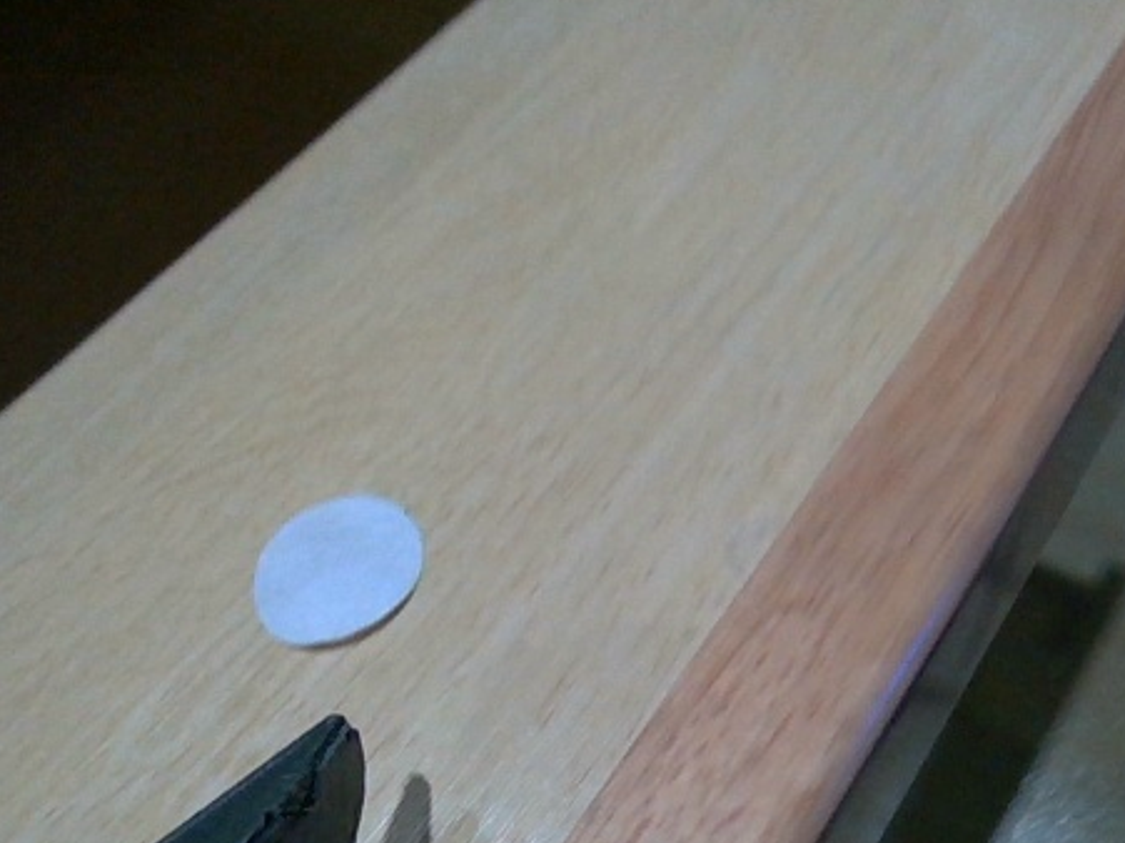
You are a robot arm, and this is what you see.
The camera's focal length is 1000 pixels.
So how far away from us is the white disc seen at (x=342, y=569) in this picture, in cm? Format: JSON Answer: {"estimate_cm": 14.1}
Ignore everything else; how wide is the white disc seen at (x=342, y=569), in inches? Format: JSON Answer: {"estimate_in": 1.0}
